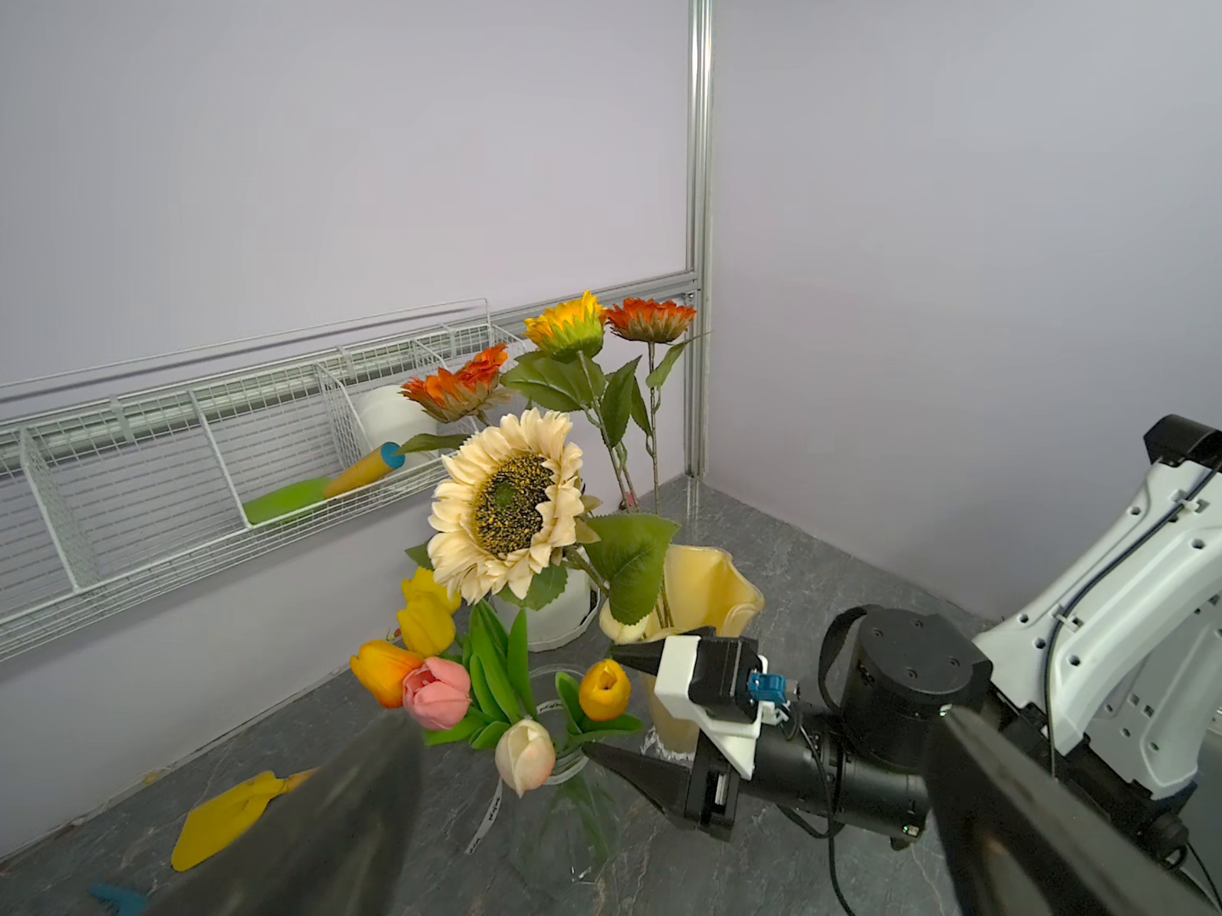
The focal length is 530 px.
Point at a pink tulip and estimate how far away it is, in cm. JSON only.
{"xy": [436, 686], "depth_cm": 31.8}
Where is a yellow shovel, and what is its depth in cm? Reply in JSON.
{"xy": [217, 823], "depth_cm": 53.1}
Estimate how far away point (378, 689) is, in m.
0.330
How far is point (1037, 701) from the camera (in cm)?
32.1
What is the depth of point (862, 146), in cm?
75.6
